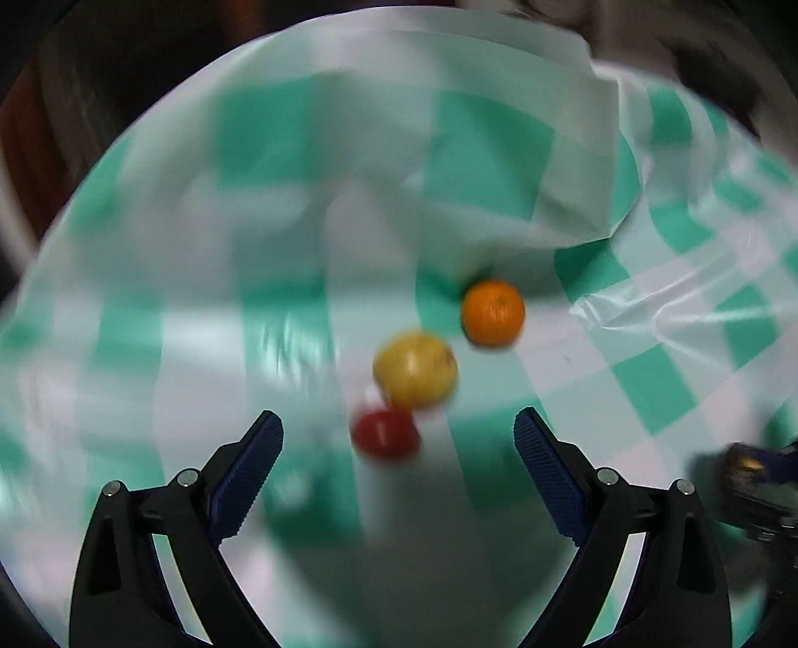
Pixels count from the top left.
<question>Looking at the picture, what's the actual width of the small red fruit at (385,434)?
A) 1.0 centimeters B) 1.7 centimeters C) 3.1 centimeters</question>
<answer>C</answer>
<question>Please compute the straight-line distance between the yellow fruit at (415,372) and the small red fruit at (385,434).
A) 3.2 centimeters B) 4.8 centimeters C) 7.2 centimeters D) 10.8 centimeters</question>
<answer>A</answer>
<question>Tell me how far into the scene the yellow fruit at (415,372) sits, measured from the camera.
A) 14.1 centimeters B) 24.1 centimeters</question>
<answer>A</answer>
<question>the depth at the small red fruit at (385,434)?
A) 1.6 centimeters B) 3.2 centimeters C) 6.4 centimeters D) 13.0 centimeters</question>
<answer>D</answer>
